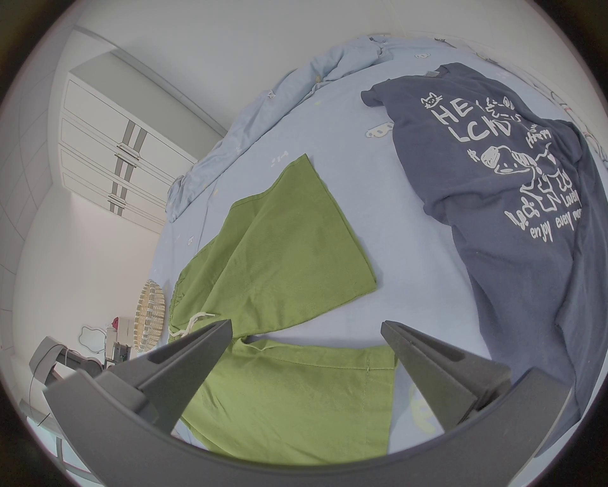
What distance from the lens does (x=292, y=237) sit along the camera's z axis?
0.227 m

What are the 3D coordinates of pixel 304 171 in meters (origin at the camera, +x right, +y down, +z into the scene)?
(0.003, -0.122, 0.265)

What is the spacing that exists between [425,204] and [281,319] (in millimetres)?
206

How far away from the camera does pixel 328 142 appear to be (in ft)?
0.912

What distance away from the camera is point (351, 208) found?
7.77 inches

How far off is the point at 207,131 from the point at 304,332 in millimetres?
1755

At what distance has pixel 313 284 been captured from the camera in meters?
0.185

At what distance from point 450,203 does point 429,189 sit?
0.028 metres

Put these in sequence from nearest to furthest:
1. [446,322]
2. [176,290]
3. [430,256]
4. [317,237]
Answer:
[446,322] < [430,256] < [317,237] < [176,290]

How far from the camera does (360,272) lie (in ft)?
0.525

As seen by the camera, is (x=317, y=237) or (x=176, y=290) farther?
(x=176, y=290)

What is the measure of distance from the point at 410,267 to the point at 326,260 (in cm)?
9.0

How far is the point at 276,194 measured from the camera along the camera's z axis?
26.7cm

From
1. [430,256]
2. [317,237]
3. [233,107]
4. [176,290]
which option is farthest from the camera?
[233,107]

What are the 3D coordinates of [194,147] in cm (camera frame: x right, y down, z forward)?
(-87.0, -76.3, 104.3)

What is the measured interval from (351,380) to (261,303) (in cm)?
15.0

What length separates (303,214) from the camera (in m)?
0.231

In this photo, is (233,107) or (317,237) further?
(233,107)

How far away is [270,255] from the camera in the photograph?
23.3 cm

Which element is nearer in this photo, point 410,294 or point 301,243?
point 410,294

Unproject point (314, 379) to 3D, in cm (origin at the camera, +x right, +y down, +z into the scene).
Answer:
(1.0, 12.1, 12.1)

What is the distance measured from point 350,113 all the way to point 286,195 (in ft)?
0.749

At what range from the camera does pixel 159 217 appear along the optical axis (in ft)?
5.150
